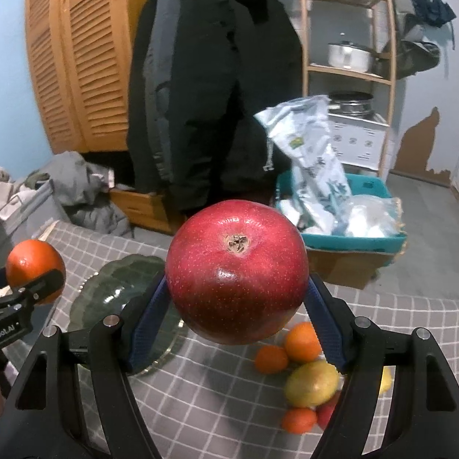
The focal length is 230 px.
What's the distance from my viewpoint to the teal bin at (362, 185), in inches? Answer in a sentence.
The distance from the camera to the teal bin at (362, 185) is 25.9 in.

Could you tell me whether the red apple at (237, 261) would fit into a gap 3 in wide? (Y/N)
Y.

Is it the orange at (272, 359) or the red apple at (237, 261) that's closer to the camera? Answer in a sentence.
Weighing the orange at (272, 359) against the red apple at (237, 261) for camera distance, the nearer is the red apple.

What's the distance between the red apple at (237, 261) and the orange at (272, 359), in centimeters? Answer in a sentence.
From the red apple at (237, 261) to the orange at (272, 359) it is 24.9 cm.

